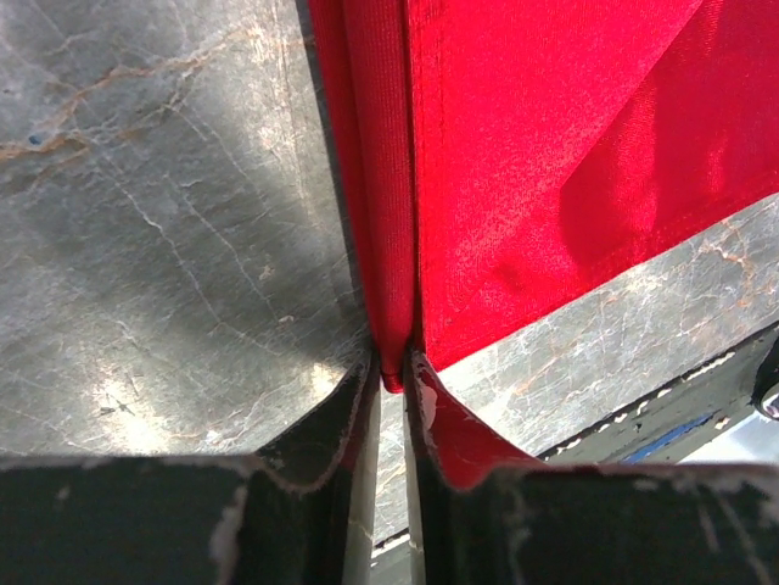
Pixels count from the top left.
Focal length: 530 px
Input: From the fingertips, how far forward (along the gripper axis) is the cloth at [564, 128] in m? Number only.
Output: 0.038
Input: State the lateral offset of the cloth with respect to the gripper tips. Measure in m.
Output: right 0.046
